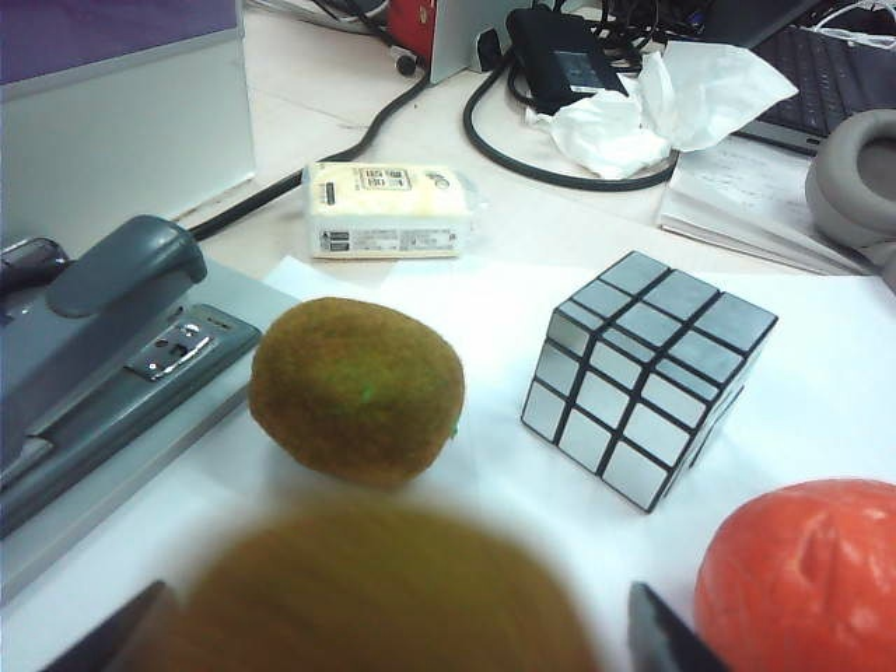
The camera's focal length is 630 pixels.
<question>To tow the orange fruit at (805, 574) closer to the centre of the photo, which side of it should the rope be tied to, right or left?</question>
<answer>Left</answer>
<question>In a photo editor, should I drag the orange fruit at (805, 574) right or left to bring it horizontally closer to the stapler?</question>
<answer>Left</answer>
<question>If the arm swaps the places of the stapler and the blurred kiwi, which way does the blurred kiwi travel in the image, left or right?</question>
<answer>Left</answer>
